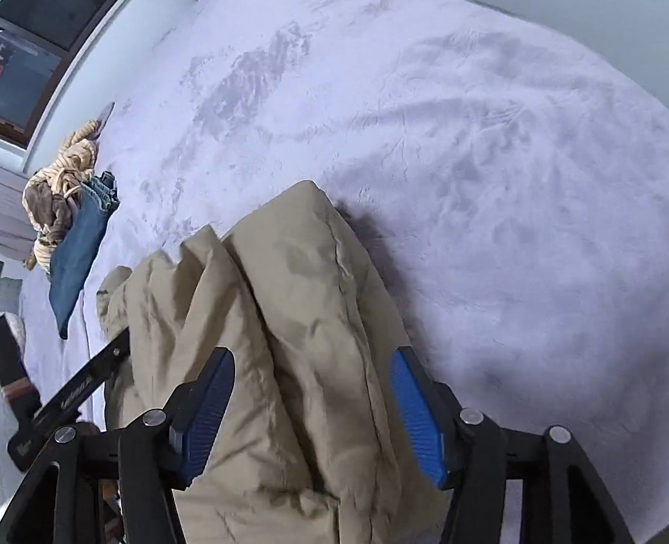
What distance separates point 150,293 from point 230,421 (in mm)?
101

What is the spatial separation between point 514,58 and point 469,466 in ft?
0.966

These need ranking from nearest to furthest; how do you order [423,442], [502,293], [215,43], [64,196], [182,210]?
[423,442]
[502,293]
[182,210]
[215,43]
[64,196]

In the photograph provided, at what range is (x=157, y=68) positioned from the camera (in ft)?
2.657

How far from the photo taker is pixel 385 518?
124 millimetres

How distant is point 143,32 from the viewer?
1.182 meters

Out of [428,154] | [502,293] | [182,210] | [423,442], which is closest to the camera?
[423,442]

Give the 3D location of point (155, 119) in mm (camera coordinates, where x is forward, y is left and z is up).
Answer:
(646, 431, 378)

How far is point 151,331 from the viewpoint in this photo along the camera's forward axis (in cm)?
17.8

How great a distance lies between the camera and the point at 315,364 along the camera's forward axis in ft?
0.514

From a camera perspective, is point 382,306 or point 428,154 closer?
point 382,306

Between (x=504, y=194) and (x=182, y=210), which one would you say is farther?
(x=182, y=210)

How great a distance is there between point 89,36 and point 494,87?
1.995 meters

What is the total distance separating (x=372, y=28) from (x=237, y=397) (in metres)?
0.389

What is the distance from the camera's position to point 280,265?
0.177 metres

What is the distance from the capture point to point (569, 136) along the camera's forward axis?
17.0cm

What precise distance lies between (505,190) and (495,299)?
73mm

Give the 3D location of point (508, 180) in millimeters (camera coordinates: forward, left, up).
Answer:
(192, -119, 61)

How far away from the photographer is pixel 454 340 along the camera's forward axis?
19.0 cm

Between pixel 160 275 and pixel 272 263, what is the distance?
76 mm

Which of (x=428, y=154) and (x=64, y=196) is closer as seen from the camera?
(x=428, y=154)

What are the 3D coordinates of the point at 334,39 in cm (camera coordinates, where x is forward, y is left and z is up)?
(32.8, -0.6, 28.8)

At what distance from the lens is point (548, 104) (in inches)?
7.14
